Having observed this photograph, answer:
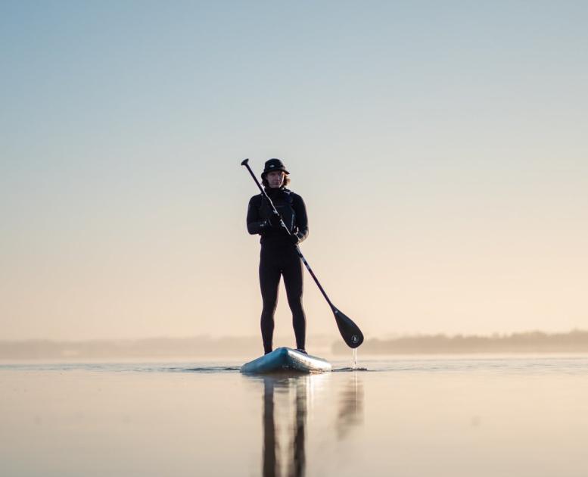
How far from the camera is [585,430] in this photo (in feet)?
14.1

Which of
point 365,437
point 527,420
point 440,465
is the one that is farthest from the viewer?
point 527,420

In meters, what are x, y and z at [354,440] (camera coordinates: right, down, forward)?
(0.27, 0.91, 3.88)

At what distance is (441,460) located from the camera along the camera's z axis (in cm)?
334

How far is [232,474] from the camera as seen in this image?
10.0ft

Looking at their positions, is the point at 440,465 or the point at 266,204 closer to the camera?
the point at 440,465

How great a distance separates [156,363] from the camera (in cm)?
1720

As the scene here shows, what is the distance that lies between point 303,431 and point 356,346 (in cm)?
900

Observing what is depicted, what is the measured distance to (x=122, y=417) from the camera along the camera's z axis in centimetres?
518

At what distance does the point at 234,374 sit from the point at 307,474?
7.91m

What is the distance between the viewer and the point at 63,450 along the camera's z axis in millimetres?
3709

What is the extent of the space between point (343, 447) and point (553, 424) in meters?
1.49

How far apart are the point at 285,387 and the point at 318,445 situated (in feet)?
13.6

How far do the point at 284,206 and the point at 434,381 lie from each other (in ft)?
14.4

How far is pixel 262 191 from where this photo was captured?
1223 centimetres

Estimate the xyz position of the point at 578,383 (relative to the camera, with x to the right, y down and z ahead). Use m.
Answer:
(2.65, 1.35, 8.02)

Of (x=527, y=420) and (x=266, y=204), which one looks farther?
(x=266, y=204)

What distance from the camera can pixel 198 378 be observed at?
9750mm

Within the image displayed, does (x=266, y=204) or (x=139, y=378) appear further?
(x=266, y=204)

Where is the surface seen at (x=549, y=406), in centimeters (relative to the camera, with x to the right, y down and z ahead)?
(167, 110, 563)

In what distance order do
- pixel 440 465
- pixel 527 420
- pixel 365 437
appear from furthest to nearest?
pixel 527 420, pixel 365 437, pixel 440 465

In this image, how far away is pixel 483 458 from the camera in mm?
3377

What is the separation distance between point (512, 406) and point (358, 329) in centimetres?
738
